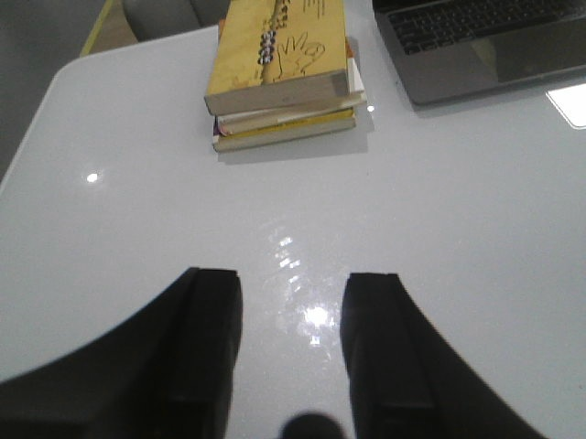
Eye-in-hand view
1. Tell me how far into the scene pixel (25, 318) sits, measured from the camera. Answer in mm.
The depth is 390 mm.
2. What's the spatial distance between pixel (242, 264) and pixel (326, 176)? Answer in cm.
Roughly 12.0 cm in a straight line.
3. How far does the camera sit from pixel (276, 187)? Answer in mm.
Depth: 439 mm.
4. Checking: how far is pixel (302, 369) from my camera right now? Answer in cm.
That's 31.2 cm.
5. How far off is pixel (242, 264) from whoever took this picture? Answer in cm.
The camera is 38.4 cm from pixel (242, 264).
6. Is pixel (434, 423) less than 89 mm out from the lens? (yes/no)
yes
